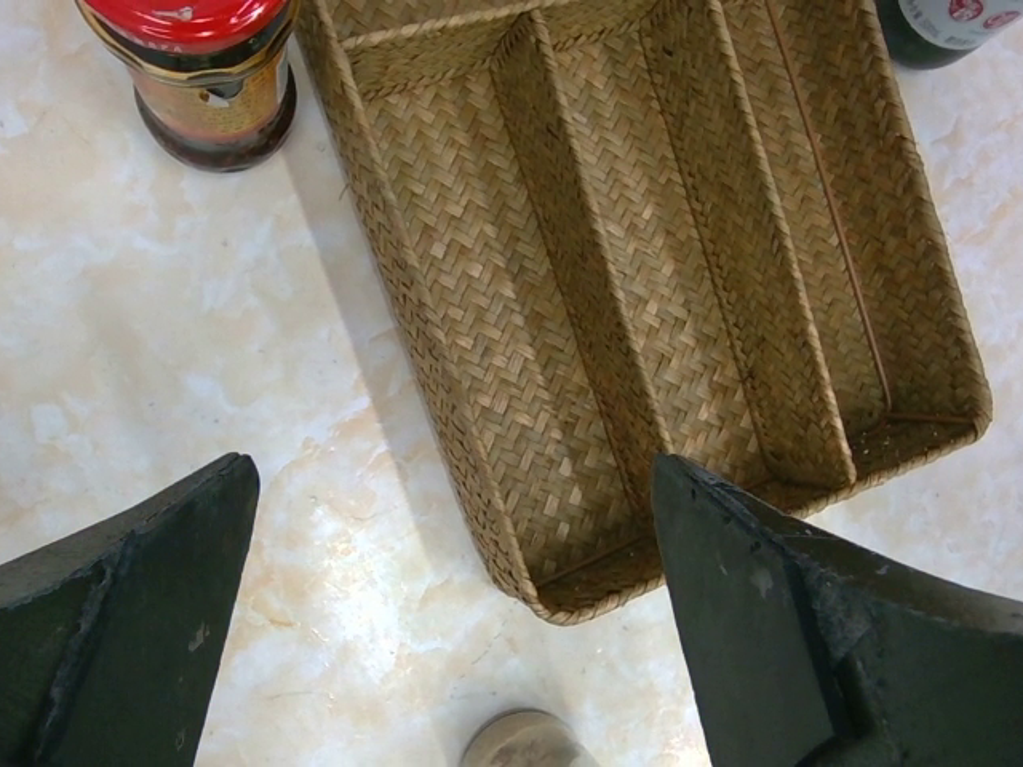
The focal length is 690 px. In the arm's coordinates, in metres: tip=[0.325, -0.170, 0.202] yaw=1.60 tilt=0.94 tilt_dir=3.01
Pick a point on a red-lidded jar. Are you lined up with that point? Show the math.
Red-lidded jar: at (202, 48)
Where the gripper would land if lowered vertically: (366, 445)
Gap right in the picture: about -0.061 m
Gap up in the picture: about 0.115 m
Picture right, in the arm's axes = (cos(yaw), sin(yaw)) = (cos(1.60), sin(1.60)) = (-0.029, 1.000)
Picture up, in the arm's axes = (-sin(yaw), cos(yaw)) = (-1.000, -0.029)
Move = gap right * picture right + gap up * picture up = -0.061 * (-0.029, 1.000) + 0.115 * (-1.000, -0.029) = (-0.113, -0.064) m
New position = tip + move = (0.325, -0.170) + (-0.113, -0.064) = (0.212, -0.234) m
Length of the move = sqrt((-0.113)^2 + (-0.064)^2) = 0.130 m
Lined up (within 0.02 m)? 0.130 >= 0.02, so no
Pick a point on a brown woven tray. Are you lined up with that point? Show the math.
Brown woven tray: at (640, 187)
Where the gripper would land if lowered vertically: (366, 445)
Gap right in the picture: about 0.139 m
Gap up in the picture: about 0.133 m
Picture right, in the arm's axes = (cos(yaw), sin(yaw)) = (cos(1.60), sin(1.60)) = (-0.029, 1.000)
Picture up, in the arm's axes = (-sin(yaw), cos(yaw)) = (-1.000, -0.029)
Move = gap right * picture right + gap up * picture up = 0.139 * (-0.029, 1.000) + 0.133 * (-1.000, -0.029) = (-0.137, 0.135) m
New position = tip + move = (0.325, -0.170) + (-0.137, 0.135) = (0.188, -0.035) m
Length of the move = sqrt((-0.137)^2 + 0.135^2) = 0.192 m
Lined up (within 0.02 m)? 0.192 >= 0.02, so no
